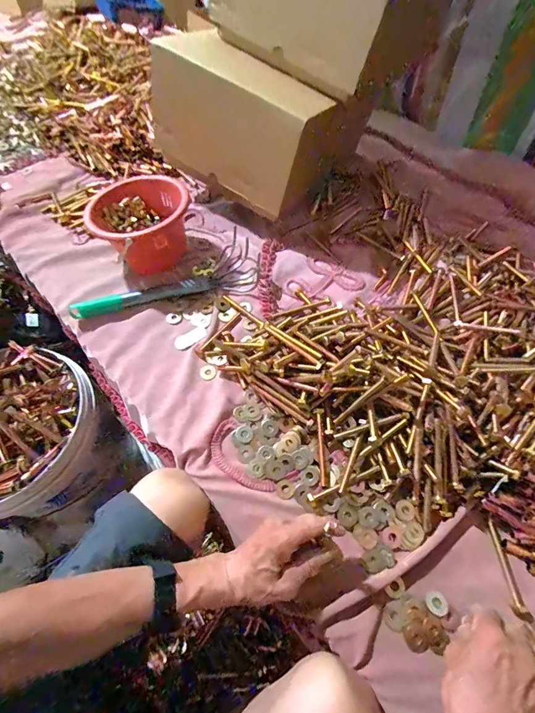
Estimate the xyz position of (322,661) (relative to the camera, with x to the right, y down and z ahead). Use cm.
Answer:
(5.8, 32.2, 36.7)

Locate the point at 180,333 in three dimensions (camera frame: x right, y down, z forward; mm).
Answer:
(-150, -40, 597)

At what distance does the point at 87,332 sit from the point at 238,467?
35.8cm

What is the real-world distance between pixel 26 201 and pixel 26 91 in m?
0.307

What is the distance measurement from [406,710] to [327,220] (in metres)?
0.741

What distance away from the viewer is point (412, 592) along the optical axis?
0.416 meters

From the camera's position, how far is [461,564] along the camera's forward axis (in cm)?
43.0

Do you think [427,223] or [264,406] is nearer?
[264,406]

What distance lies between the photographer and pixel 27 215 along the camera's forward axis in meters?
0.726

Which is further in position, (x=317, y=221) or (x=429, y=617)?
(x=317, y=221)

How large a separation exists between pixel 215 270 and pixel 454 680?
2.089 ft

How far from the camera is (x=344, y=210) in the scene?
722mm

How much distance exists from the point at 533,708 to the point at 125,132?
3.681ft

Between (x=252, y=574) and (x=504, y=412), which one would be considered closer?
(x=252, y=574)

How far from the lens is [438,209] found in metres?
0.756

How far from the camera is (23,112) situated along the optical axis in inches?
32.72

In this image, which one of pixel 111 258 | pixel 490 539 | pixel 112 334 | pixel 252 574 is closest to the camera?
pixel 252 574

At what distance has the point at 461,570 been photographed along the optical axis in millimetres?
427

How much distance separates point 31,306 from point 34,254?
29.0 cm

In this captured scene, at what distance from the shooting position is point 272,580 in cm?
37.6

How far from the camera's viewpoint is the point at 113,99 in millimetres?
901

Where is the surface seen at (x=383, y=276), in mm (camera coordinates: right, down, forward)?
(220, -151, 656)

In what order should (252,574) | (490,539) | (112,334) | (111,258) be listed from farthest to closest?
(111,258) > (112,334) > (490,539) > (252,574)
